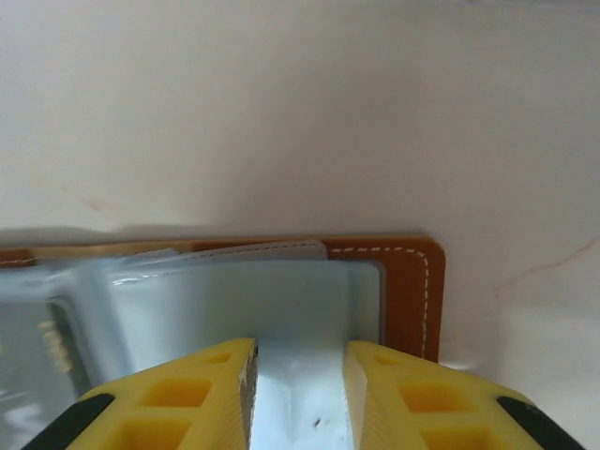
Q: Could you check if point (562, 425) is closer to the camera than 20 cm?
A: yes
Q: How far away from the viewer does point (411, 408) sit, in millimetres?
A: approx. 71 mm
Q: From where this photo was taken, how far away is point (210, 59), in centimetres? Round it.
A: approx. 8 cm
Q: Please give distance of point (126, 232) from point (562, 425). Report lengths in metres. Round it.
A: approx. 0.13 m
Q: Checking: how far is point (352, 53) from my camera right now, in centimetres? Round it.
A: approx. 7 cm
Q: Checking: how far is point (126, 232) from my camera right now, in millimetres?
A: approx. 93 mm
